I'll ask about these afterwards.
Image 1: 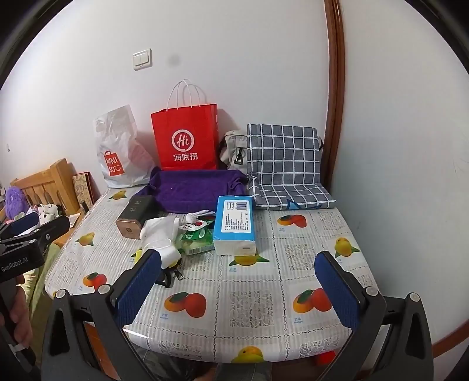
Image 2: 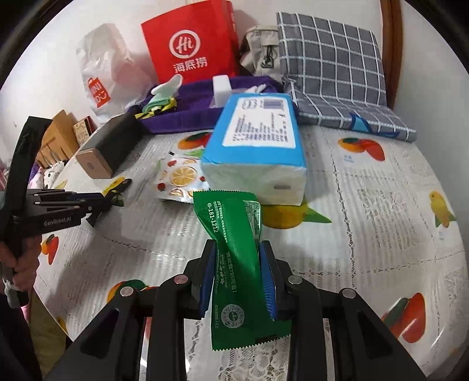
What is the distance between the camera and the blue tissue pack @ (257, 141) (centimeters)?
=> The blue tissue pack @ (257, 141) sits about 15.3 centimetres away.
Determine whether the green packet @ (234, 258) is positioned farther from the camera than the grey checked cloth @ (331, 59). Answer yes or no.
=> No
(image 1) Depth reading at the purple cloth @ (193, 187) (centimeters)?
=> Estimated at 63.2 centimetres.
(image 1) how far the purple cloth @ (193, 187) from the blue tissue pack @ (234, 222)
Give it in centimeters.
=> About 29.1 centimetres, straight-line.
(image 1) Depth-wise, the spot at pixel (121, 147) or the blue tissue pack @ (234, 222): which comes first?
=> Should be the blue tissue pack @ (234, 222).
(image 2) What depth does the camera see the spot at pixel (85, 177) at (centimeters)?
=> About 27.7 centimetres.
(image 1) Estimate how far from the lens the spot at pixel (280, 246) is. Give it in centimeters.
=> It's roughly 41.6 centimetres from the lens.
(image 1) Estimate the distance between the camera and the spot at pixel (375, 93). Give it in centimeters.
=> It's roughly 37.9 centimetres from the lens.
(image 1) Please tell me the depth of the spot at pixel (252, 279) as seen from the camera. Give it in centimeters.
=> It's about 34.2 centimetres away.
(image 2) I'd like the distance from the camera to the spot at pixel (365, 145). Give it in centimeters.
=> I'd say 22.1 centimetres.
